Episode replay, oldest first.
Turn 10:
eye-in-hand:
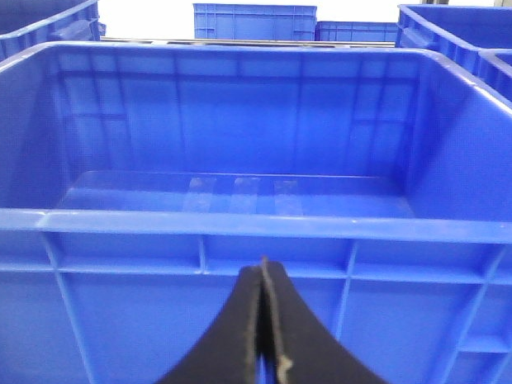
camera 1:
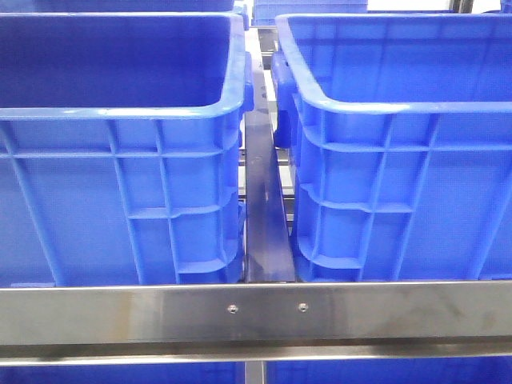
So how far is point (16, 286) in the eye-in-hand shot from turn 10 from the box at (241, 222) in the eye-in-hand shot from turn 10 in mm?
around 116 mm
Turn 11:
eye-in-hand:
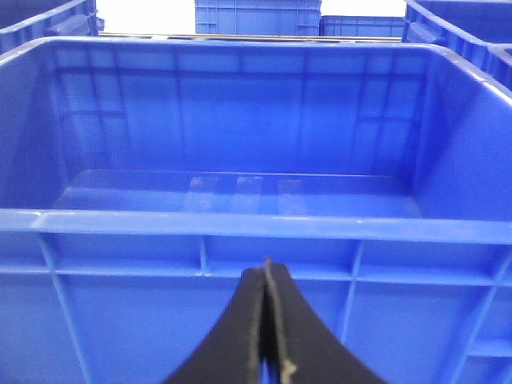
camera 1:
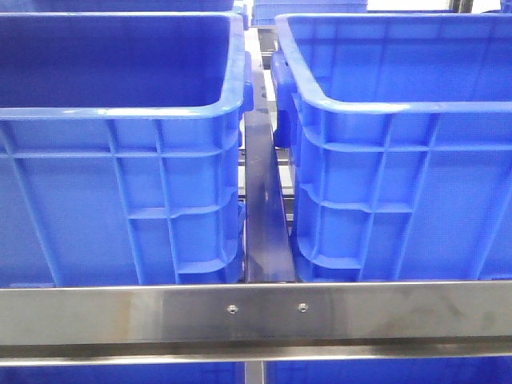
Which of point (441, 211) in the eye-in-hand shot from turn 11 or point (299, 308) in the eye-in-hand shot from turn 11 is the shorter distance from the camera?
point (299, 308) in the eye-in-hand shot from turn 11
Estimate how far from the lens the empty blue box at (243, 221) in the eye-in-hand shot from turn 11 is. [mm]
around 177 mm
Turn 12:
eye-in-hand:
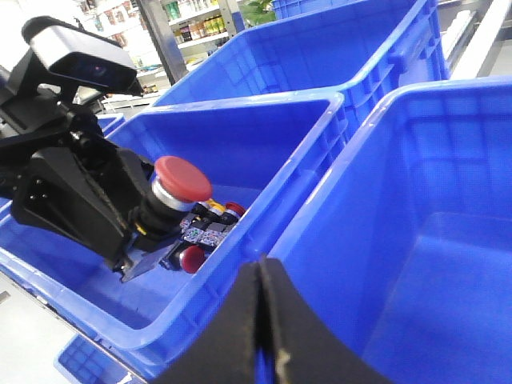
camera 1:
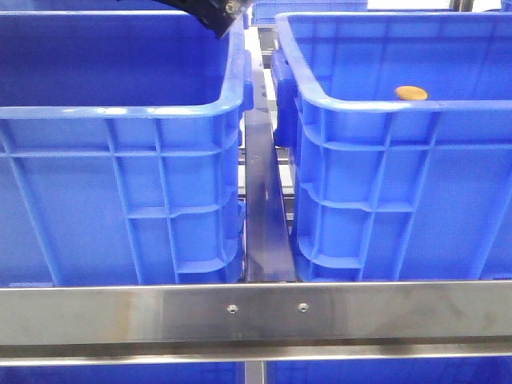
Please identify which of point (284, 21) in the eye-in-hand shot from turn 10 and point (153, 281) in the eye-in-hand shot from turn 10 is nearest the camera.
point (153, 281) in the eye-in-hand shot from turn 10
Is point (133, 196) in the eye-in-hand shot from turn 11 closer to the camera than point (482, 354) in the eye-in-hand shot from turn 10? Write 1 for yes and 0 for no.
0
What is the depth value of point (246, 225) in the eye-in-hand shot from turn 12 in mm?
around 319 mm
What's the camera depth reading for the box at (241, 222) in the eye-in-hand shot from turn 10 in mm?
around 177 mm
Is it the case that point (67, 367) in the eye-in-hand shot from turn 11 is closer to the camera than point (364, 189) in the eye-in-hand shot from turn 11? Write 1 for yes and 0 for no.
1
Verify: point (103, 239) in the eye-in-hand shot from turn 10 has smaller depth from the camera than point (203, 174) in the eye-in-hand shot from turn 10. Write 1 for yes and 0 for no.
1
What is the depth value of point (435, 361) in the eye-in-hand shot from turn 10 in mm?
around 231 mm
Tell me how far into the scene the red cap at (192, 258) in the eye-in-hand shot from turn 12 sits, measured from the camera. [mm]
around 547 mm
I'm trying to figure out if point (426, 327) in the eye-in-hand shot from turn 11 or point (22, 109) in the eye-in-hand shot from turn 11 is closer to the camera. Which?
point (426, 327) in the eye-in-hand shot from turn 11
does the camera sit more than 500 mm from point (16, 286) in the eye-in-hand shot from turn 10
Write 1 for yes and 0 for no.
0
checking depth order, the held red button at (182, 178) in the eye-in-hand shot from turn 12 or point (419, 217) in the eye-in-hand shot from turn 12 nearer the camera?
the held red button at (182, 178) in the eye-in-hand shot from turn 12
